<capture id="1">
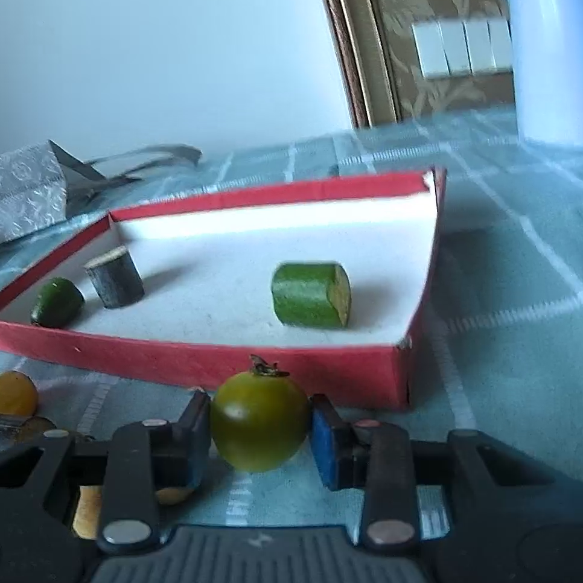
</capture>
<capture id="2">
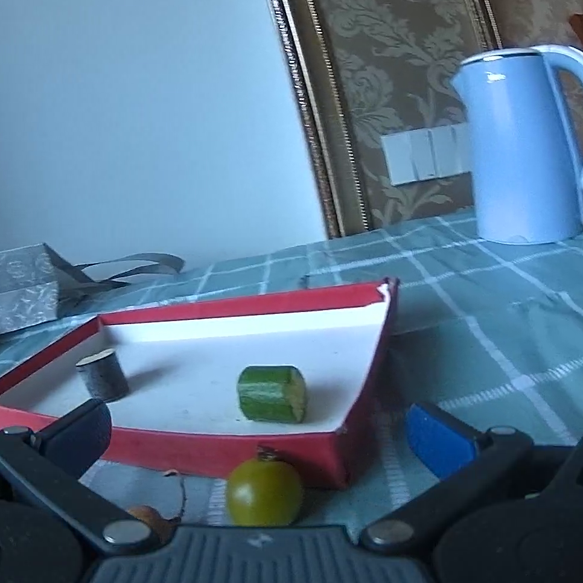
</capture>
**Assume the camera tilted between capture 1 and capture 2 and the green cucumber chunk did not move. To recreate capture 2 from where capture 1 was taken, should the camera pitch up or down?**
Up.

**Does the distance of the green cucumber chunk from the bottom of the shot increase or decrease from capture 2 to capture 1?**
Increase.

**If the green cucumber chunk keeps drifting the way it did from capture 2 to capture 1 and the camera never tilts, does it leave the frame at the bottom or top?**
Top.

